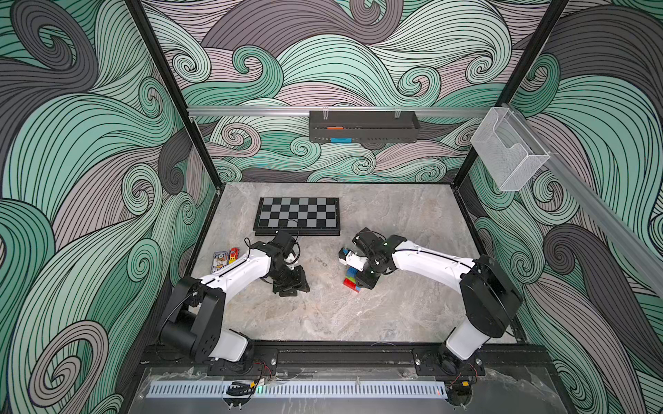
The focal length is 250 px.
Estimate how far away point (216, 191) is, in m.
1.259
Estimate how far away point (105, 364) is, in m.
0.637
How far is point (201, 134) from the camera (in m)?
1.067
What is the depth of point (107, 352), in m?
0.642
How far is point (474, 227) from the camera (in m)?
1.128
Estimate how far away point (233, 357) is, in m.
0.604
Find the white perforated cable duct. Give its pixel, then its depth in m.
(262, 388), 0.710 m
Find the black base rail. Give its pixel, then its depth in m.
(515, 355), 0.777 m
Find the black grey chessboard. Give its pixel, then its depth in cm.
(311, 216), 105.7 cm
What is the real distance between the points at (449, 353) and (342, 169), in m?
0.834
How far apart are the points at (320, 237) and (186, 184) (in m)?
0.580
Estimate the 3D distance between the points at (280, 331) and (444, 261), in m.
0.566
